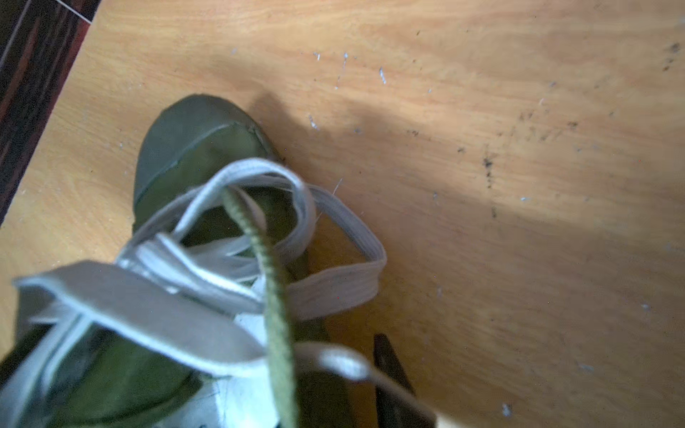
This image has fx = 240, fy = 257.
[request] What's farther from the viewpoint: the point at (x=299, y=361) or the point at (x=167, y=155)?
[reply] the point at (x=167, y=155)
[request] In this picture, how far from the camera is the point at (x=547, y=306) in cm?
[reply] about 9.5 cm
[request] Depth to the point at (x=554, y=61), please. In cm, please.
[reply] about 11.1 cm
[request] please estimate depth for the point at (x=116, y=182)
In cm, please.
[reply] about 22.8 cm
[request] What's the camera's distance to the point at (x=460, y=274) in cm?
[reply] about 10.8 cm
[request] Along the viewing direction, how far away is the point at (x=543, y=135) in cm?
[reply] about 10.6 cm
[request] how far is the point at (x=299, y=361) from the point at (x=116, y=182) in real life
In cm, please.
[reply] about 26.8 cm
